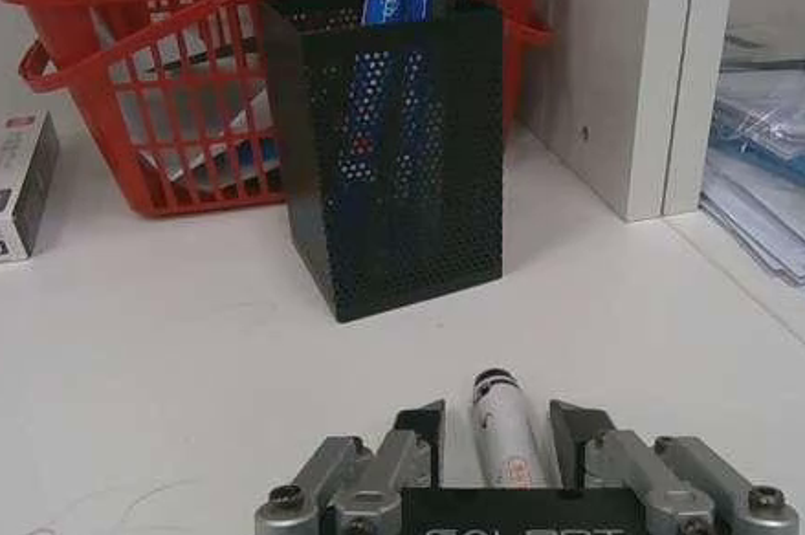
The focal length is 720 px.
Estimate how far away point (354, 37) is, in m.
0.224
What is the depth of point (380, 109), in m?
0.240
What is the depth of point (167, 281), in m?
0.303
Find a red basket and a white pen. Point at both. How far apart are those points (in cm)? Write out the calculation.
Red basket: pixel (125, 0), depth ≈ 27.7 cm
White pen: pixel (503, 433), depth ≈ 20.5 cm
Difference in the image plane ≈ 20.8 cm
Depth difference = 27.7 − 20.5 = 7.2 cm
Distance = √(difference in the image plane² + depth difference²) = √(20.8² + 7.2²) = 22.0 cm
